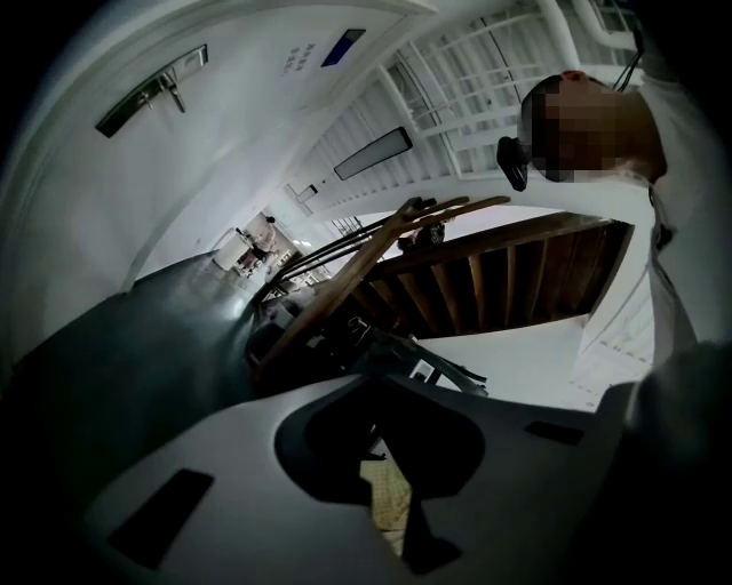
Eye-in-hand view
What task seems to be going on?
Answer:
No clear task, perhaps moving through a hallway
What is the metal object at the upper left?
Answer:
A door handle
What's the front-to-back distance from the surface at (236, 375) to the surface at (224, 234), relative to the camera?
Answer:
Compared with the surface at (236, 375), the surface at (224, 234) is farther from the lens by 150 cm.
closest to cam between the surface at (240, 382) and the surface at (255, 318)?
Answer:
When the surface at (240, 382) and the surface at (255, 318) are compared by distance to the camera, the closer is the surface at (240, 382).
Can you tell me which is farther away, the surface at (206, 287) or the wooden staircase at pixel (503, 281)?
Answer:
In this photo, of the surface at (206, 287) and the wooden staircase at pixel (503, 281), the more distant one is the surface at (206, 287).
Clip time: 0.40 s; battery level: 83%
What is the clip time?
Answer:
The clip time is 0.40 s.
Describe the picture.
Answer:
A tilted fisheye view shows an indoor hallway with white walls, a brown wooden structure with slats, a person with a blurred face on the right, and a gripper at the bottom.
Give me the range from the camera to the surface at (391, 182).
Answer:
Looking through the camera, the surface at (391, 182) is about 190 cm away.
